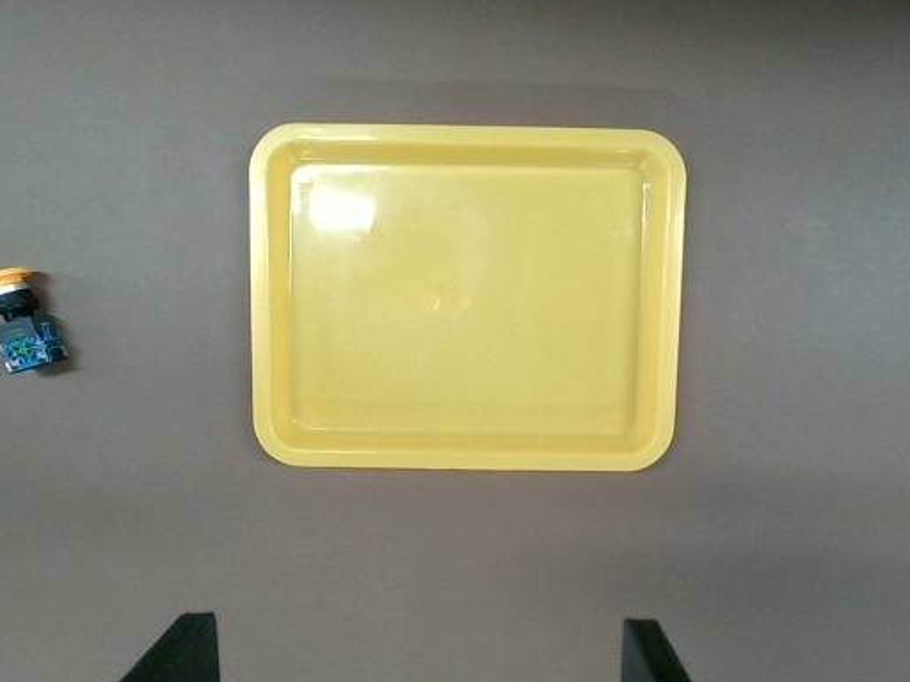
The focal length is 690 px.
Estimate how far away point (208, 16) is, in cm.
53.8
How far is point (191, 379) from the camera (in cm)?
56.9
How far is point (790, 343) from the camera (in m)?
0.564
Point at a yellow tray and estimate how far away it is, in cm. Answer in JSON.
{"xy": [464, 290], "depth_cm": 56.1}
